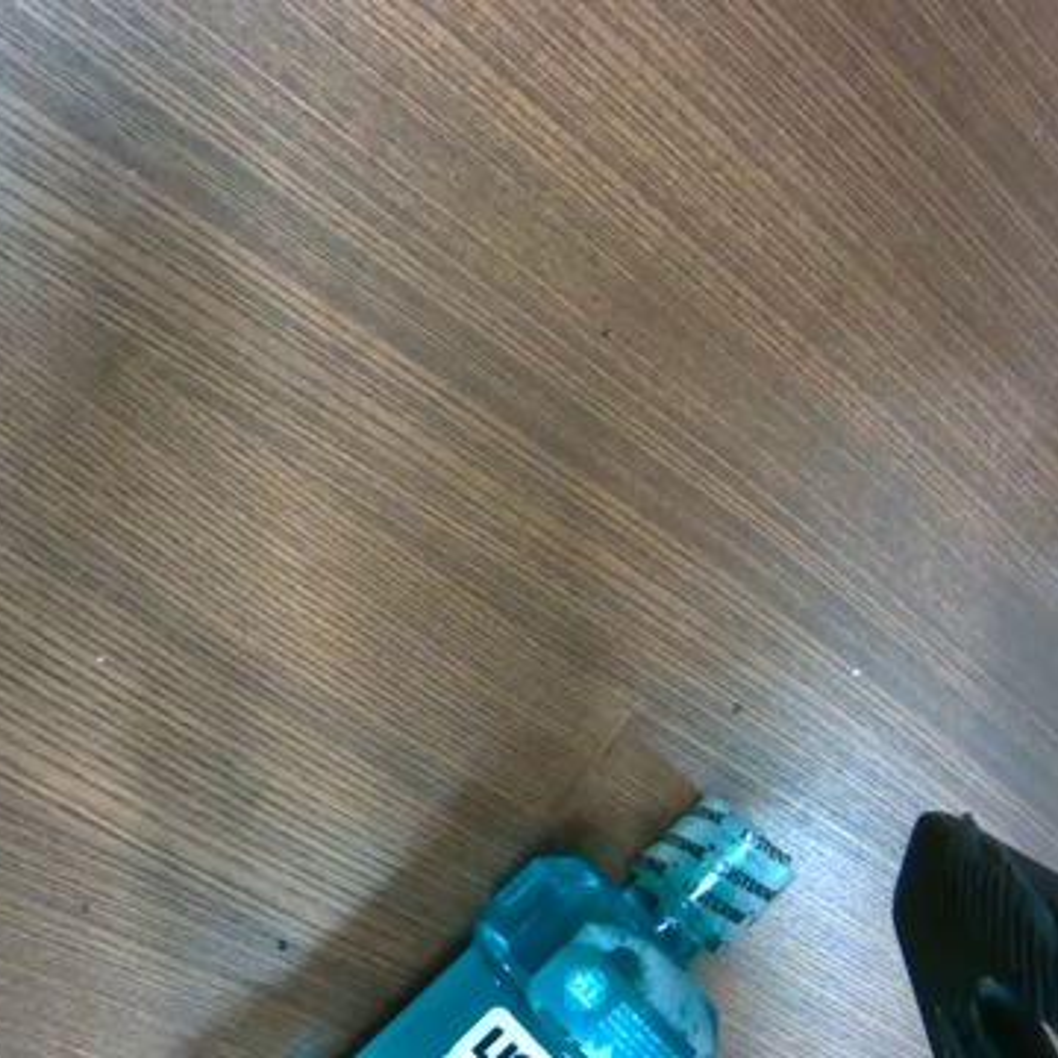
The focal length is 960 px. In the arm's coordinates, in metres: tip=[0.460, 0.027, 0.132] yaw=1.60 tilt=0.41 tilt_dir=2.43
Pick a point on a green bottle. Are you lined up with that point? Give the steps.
Green bottle: pixel (571, 985)
Spot straight below the gripper: (252, 579)
Gap right in the image ≈ 0.074 m
Gap up in the image ≈ -0.101 m
Image right, in the arm's axes = (cos(yaw), sin(yaw)) = (cos(1.60), sin(1.60)) = (-0.029, 1.000)
Image up, in the arm's axes = (-sin(yaw), cos(yaw)) = (-1.000, -0.029)
Move = gap right × image right + gap up × image up = 0.074 × (-0.029, 1.000) + (-0.101) × (-1.000, -0.029) = (0.099, 0.077) m
Target = tip + move = (0.460, 0.027) + (0.099, 0.077) = (0.559, 0.104) m
Length of the move = √(0.099² + 0.077²) = 0.125 m
Lined up (within 0.02 m)? 0.125 ≥ 0.02, so no
